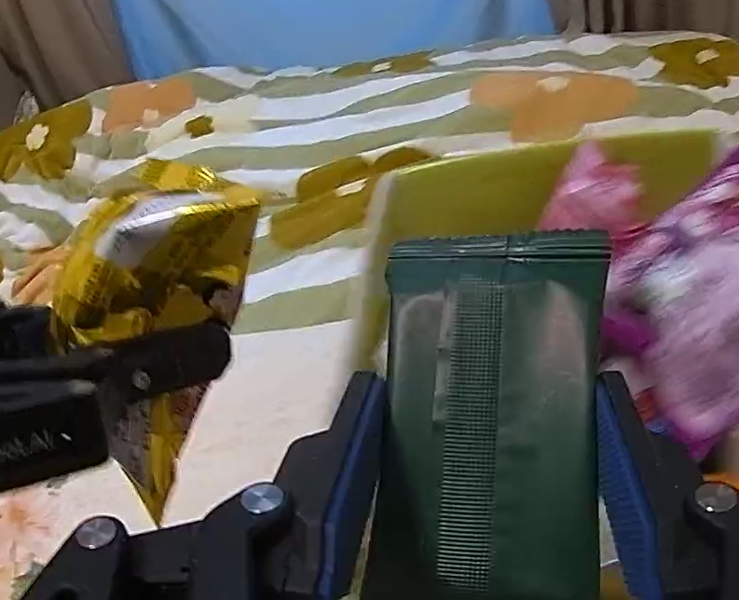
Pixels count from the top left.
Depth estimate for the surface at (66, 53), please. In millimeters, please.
1266
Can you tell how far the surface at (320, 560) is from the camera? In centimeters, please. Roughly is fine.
7
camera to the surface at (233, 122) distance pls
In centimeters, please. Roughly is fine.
108
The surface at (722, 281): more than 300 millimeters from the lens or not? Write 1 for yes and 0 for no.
0
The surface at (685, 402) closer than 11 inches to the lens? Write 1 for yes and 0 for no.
1
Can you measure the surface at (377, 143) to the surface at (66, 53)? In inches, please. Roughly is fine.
39
